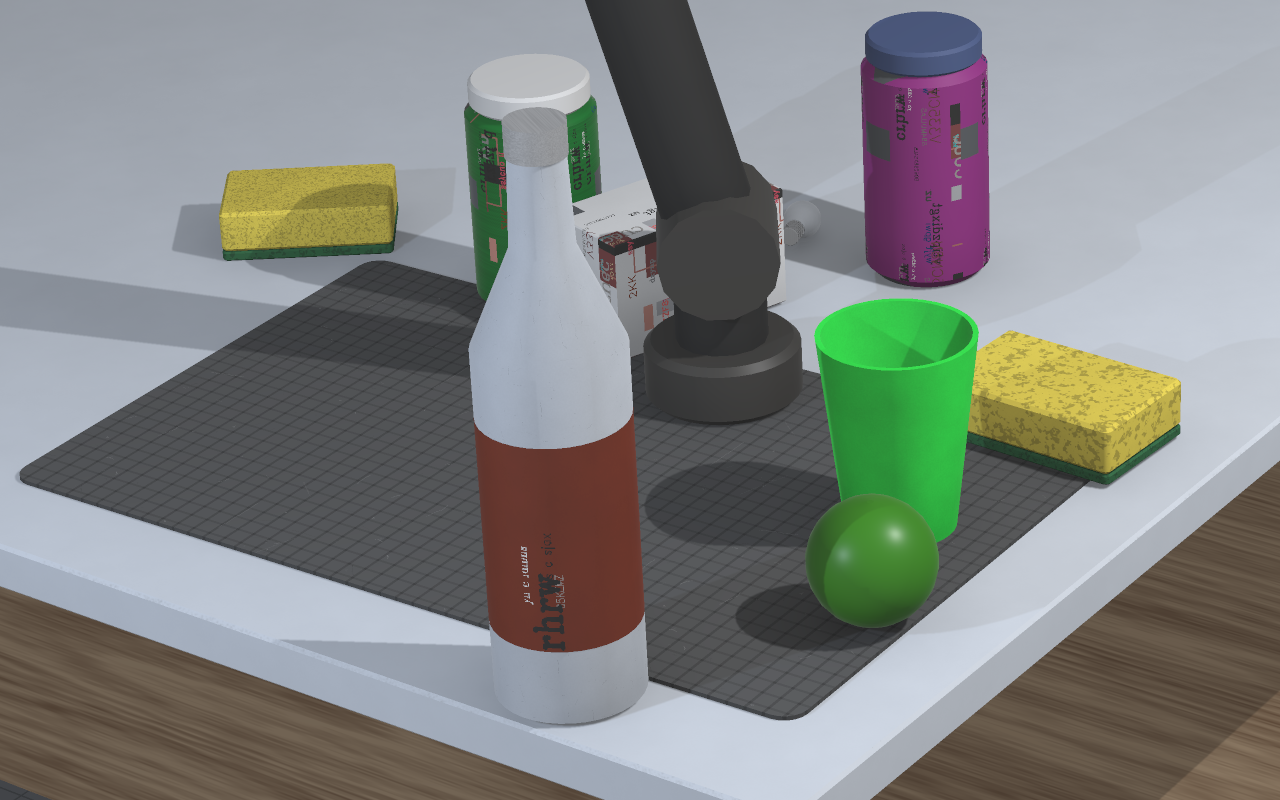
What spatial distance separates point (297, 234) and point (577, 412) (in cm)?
60.5

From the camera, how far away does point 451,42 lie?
284.5 cm

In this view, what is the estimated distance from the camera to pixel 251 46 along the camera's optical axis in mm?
2856

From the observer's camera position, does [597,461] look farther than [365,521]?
No

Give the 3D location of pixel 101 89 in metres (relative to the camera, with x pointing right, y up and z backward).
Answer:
(-0.357, 0.206, -2.801)

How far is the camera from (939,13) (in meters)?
2.451

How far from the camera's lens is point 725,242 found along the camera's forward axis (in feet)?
7.453

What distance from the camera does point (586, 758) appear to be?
2.029m

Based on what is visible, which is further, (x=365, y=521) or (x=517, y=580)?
(x=365, y=521)

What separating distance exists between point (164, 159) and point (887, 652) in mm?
784

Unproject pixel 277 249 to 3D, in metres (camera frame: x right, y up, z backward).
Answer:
(-0.218, 0.091, -2.545)

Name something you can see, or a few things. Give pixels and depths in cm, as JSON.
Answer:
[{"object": "sponge", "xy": [309, 212], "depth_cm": 253.3}, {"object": "bottle", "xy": [556, 456], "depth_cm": 197.8}]

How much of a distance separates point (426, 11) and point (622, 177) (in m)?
0.326

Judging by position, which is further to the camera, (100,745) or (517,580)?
(100,745)

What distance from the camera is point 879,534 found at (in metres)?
2.074

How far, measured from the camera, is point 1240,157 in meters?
2.610

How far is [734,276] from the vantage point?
2.281 m

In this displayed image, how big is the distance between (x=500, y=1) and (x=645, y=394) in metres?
0.623
